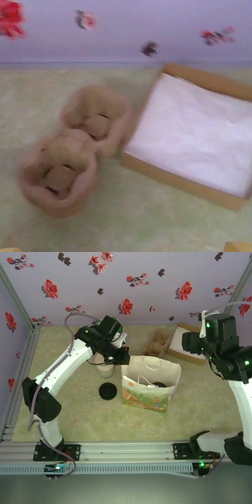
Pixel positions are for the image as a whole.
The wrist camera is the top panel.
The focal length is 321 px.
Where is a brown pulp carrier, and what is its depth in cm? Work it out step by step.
Location: (65, 156)
Edges: (37, 205), (113, 91)
Span in the image = √((113 - 37)² + (205 - 91)²) = 137 px
Actual span ≈ 21.7 cm
Distance = focal length · actual span / span in the image = 321 · 21.7 / 137 = 50.8 cm
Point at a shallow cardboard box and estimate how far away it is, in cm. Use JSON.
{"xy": [201, 134], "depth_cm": 55.6}
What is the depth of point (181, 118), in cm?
57.5
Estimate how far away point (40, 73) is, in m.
0.675
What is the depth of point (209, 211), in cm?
51.7
